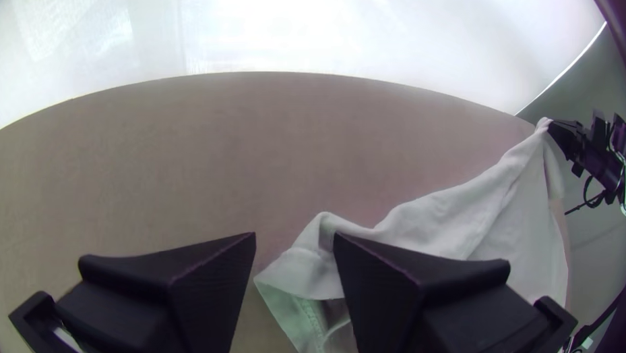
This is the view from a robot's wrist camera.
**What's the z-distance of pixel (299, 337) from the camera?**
Roughly 10.3 cm.

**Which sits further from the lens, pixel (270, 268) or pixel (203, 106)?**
Pixel (203, 106), by depth.

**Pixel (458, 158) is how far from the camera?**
It's 21.2 cm away.

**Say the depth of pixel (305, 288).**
Roughly 10.9 cm.

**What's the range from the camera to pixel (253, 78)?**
16.4 cm.

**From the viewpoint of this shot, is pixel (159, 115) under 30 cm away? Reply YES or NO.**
YES

